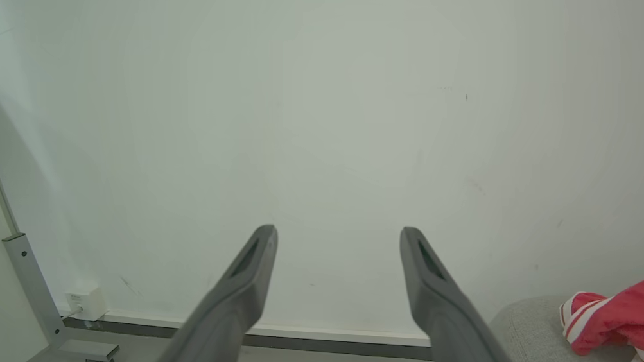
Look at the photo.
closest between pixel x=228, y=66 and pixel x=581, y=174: pixel x=581, y=174
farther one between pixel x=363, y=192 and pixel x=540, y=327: pixel x=363, y=192
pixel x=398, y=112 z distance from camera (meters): 0.59
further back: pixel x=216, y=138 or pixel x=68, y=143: pixel x=68, y=143
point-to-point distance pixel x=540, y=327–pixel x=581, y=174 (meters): 0.34
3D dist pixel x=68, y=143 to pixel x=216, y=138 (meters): 0.41
